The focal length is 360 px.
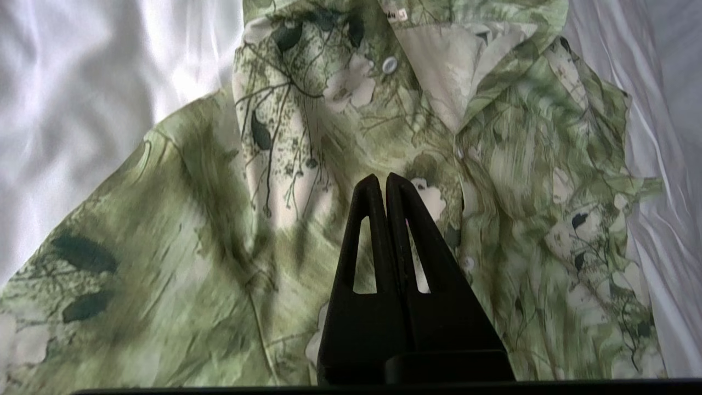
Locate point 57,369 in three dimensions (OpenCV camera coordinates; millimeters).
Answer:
(-144, 81, 173)

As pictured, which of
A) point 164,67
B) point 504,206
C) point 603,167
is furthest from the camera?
point 603,167

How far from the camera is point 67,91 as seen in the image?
0.646 feet

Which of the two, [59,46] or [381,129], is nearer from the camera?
[59,46]

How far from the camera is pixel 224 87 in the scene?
0.235m

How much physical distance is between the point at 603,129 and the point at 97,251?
540 mm

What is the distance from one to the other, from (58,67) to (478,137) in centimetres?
32.1

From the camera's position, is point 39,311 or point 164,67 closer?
point 39,311

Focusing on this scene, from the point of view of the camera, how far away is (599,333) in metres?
0.372

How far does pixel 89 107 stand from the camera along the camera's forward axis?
0.659 ft

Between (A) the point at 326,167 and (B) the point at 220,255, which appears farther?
(A) the point at 326,167

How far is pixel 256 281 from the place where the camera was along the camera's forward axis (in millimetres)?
230

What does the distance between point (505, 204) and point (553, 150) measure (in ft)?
0.330

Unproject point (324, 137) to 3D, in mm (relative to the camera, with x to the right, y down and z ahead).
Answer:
(-19, -49, 261)

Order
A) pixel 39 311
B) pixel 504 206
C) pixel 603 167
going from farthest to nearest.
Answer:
pixel 603 167, pixel 504 206, pixel 39 311

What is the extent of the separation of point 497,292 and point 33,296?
31.1 cm

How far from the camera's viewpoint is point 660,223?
48.4 centimetres

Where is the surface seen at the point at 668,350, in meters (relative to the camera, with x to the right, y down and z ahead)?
(0.390, 0.179, 0.436)

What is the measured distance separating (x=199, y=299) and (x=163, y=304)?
0.061 feet

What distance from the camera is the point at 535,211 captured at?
14.37 inches

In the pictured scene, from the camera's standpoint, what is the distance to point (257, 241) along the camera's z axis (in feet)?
0.771

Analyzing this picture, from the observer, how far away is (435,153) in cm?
30.0

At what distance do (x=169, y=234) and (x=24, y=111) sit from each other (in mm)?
97
